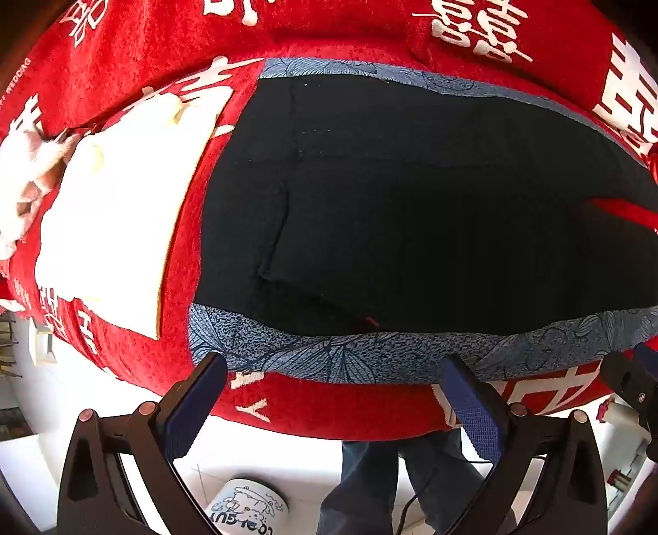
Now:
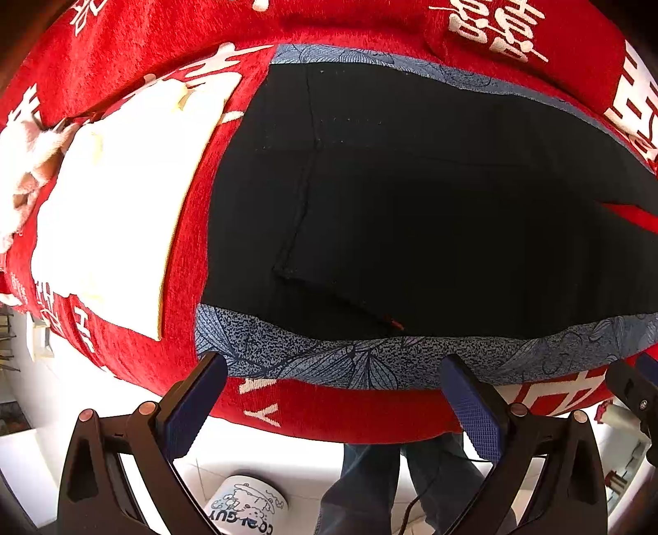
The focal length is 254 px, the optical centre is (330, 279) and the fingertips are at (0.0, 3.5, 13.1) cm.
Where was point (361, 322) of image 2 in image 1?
[338, 319]
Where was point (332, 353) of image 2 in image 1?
[310, 347]
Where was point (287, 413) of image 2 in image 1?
[275, 408]
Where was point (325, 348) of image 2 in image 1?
[304, 343]
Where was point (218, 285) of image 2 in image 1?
[209, 287]
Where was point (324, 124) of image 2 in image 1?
[306, 135]
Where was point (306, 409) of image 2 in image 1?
[293, 403]
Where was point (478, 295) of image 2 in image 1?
[452, 292]
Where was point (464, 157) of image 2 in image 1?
[441, 161]
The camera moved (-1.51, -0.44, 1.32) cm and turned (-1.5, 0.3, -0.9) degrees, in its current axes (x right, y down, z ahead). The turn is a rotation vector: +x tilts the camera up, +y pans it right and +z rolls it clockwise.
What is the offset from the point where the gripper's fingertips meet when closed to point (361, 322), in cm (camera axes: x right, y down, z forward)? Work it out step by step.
Same point in image 1: (338, 319)
Lens distortion: small
Without the rotation = (338, 319) rotated by (1.5, -0.3, 0.9) degrees = (336, 312)
Shift in x = 336 - 361 = -25 px
Pixels from centre = 336 - 330 = 6 px
Depth = (focal length × move right - pixels from centre × move ahead) / shift = (254 × (-1.51) - 6 × 1.32) / (-25) = (-383.54 - 7.92) / (-25) = -391.46 / (-25) = 15.7 cm
Right of the camera = (x - centre x) × depth / focal length = (361 - 330) × 15.7 / 254 = 1.9 cm
Down from the camera = (y - centre y) × depth / focal length = (322 - 279) × 15.7 / 254 = 2.7 cm
From the fingertips = (right, down, depth) - fingertips = (1.9, 2.7, 15.7) - (0.0, 3.5, 13.1) = (1.9, -0.8, 2.6) cm
Would the fingertips close on that exact spot? no
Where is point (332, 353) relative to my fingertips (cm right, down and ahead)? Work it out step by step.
Same point in image 1: (310, 347)
Lens distortion: small
Without the rotation = (310, 347) rotated by (1.5, -0.3, 0.9) degrees = (308, 340)
Shift in x = 308 - 332 = -24 px
Pixels from centre = 308 - 330 = -22 px
Depth = (focal length × move right - pixels from centre × move ahead) / shift = (254 × (-1.51) - (-22) × 1.32) / (-24) = (-383.54 - (-29.04)) / (-24) = -354.5 / (-24) = 14.8 cm
Right of the camera = (x - centre x) × depth / focal length = (332 - 330) × 14.8 / 254 = 0.1 cm
Down from the camera = (y - centre y) × depth / focal length = (353 - 279) × 14.8 / 254 = 4.3 cm
From the fingertips = (right, down, depth) - fingertips = (0.1, 4.3, 14.8) - (0.0, 3.5, 13.1) = (0.1, 0.8, 1.7) cm
Would the fingertips close on that exact spot? maybe
